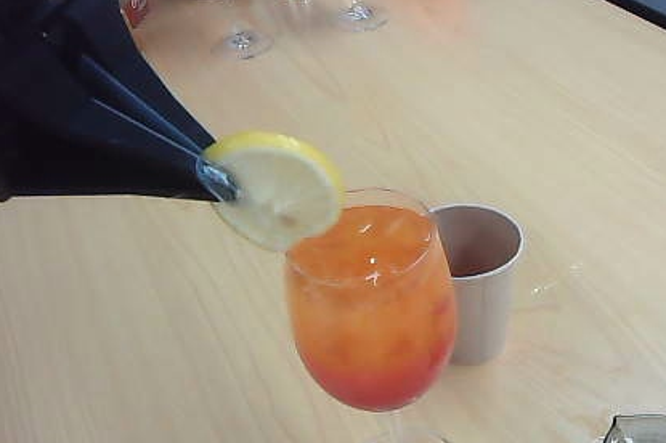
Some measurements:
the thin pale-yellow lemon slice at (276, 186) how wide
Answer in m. I'd put it at 0.048m.
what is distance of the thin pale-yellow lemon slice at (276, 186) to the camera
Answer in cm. Close to 27.3cm.
